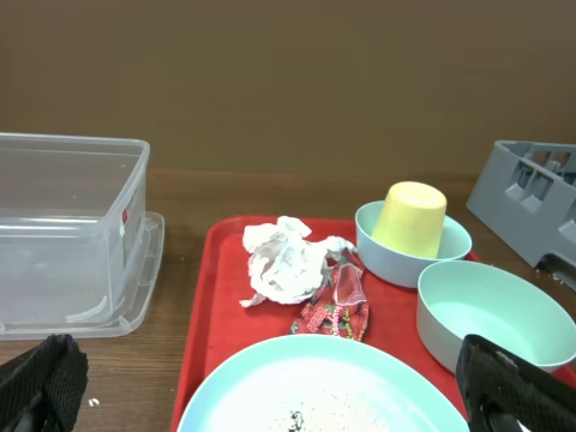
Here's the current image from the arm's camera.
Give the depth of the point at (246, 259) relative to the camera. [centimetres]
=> That's 42.2 centimetres.
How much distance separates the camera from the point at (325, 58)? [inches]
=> I'd estimate 21.1 inches.
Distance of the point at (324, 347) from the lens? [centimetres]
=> Its depth is about 29.5 centimetres.
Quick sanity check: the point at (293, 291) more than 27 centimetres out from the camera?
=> Yes
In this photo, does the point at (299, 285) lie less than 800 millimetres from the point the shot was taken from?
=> Yes
